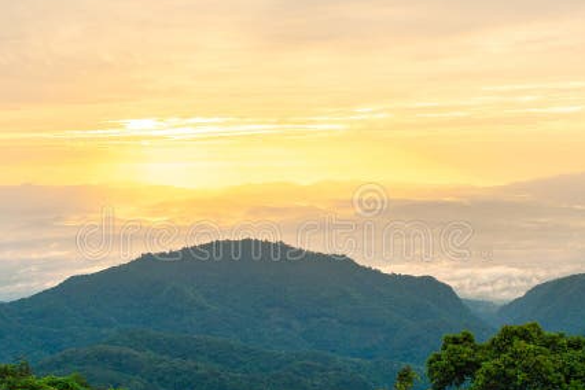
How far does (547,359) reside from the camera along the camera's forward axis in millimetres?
23791

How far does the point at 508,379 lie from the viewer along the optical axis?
23793 mm

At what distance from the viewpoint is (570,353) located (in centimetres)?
2484

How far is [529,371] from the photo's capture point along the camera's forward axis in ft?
76.9

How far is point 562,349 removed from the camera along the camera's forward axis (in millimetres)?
26007

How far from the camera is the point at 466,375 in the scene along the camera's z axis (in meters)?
27.9
